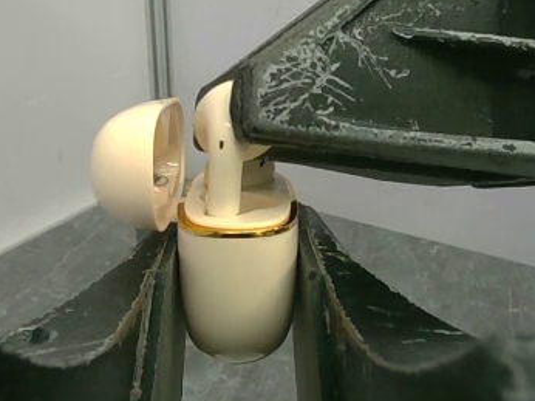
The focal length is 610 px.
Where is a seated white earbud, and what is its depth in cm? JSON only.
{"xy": [235, 214], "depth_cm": 10.8}
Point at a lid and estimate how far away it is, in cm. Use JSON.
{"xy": [139, 147], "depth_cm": 10.3}
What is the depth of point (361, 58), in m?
0.111
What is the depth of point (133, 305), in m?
0.088
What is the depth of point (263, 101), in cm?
10.1
